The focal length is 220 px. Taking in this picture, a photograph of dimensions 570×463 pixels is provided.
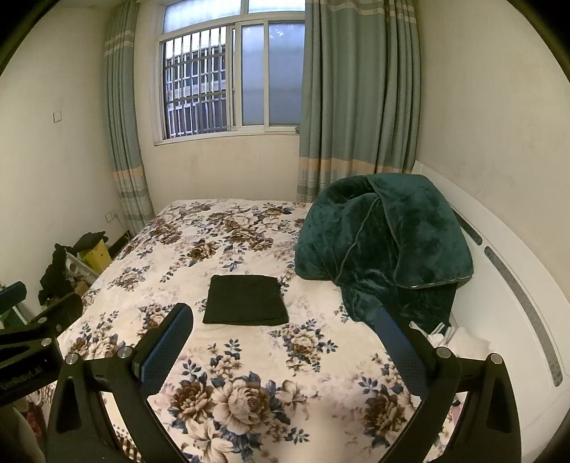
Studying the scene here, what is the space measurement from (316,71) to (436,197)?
1.058 m

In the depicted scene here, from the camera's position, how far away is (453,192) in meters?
0.862

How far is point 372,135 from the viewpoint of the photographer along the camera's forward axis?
1292 millimetres

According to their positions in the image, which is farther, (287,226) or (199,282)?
(287,226)

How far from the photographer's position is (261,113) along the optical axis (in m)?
1.484

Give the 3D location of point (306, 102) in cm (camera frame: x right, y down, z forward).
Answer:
(15.1, -92.2, 122.3)

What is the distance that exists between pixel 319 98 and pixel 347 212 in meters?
0.848

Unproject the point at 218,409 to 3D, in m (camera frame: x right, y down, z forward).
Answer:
(-0.187, 0.479, 0.479)

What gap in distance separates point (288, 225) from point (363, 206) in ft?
1.618

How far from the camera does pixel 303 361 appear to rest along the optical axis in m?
0.641

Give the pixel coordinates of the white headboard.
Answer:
(517, 306)

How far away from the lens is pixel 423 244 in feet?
2.373

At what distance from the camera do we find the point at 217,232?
4.065 ft

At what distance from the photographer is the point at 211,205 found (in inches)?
60.33

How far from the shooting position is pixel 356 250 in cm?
86.2

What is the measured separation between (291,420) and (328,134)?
5.096ft

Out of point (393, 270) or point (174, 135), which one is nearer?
point (393, 270)

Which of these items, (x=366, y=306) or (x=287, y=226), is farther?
(x=287, y=226)
